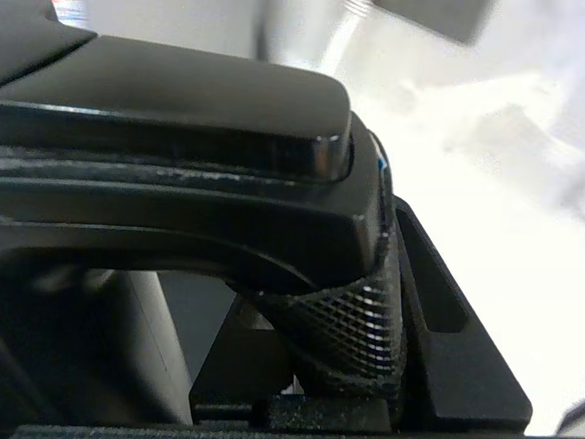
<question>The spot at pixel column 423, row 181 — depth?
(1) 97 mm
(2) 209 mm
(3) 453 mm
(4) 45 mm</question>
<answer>3</answer>
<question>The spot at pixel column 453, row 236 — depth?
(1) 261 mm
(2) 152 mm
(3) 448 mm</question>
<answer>3</answer>
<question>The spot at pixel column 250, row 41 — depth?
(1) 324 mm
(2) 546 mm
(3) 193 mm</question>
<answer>2</answer>
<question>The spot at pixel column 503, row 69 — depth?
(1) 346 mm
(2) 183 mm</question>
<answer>1</answer>
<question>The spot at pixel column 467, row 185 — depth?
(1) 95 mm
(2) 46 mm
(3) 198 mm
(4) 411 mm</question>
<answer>4</answer>
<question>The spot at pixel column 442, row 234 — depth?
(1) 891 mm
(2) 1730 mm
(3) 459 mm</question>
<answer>3</answer>
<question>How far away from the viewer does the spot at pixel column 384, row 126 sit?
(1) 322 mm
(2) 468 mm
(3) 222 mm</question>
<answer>2</answer>
